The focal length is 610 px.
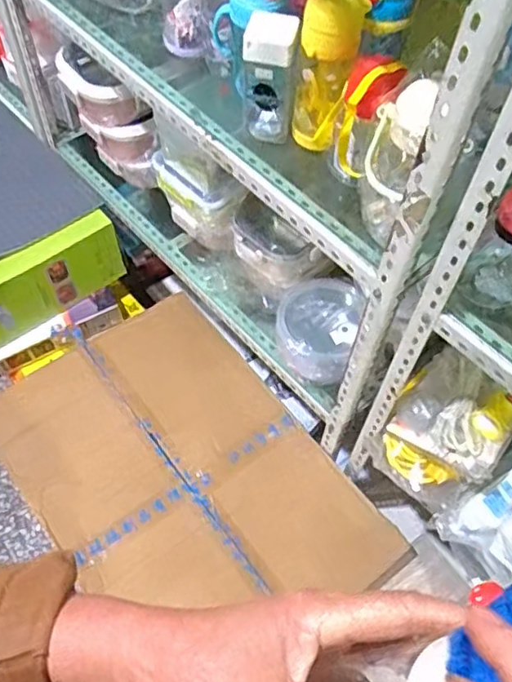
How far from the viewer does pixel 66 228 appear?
1.205 m

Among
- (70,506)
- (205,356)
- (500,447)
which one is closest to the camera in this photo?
(500,447)

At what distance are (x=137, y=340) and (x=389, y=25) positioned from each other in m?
0.699

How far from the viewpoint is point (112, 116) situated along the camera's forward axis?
1.109 meters

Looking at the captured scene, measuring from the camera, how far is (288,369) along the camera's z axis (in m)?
1.018

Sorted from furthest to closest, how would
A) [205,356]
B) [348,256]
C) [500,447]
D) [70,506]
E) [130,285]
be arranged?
1. [130,285]
2. [205,356]
3. [70,506]
4. [500,447]
5. [348,256]

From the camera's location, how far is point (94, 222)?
1.215 metres

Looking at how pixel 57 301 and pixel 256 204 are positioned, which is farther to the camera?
pixel 57 301

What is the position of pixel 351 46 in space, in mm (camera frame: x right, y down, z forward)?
(114, -351, 729)

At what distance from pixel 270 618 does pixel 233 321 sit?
34.45 inches

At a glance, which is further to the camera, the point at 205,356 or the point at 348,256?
the point at 205,356

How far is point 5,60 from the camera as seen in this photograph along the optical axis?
138.7cm

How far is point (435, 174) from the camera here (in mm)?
551

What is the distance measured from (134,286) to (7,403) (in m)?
0.560

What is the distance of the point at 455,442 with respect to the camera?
0.849 metres

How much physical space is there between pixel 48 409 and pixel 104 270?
1.086 ft

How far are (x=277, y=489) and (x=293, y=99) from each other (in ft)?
2.046

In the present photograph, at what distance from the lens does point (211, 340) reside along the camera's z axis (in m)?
1.180

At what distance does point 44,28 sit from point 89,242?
0.436 m

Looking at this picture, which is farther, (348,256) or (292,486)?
(292,486)

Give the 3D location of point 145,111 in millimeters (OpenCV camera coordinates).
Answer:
(-198, -413, 1102)

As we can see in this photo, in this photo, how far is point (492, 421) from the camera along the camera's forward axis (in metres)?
0.835

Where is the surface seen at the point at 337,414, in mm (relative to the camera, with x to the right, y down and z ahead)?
(131, 119, 982)
